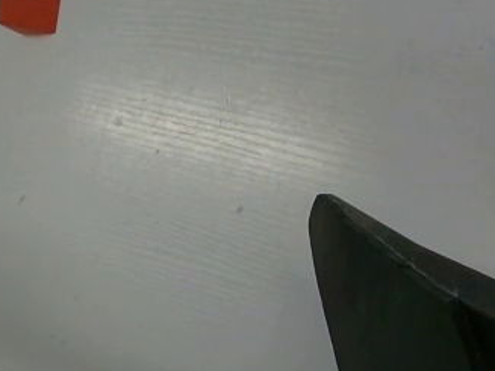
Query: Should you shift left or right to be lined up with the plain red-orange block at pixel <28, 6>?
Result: Left
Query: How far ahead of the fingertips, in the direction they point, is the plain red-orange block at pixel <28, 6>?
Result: 233 millimeters
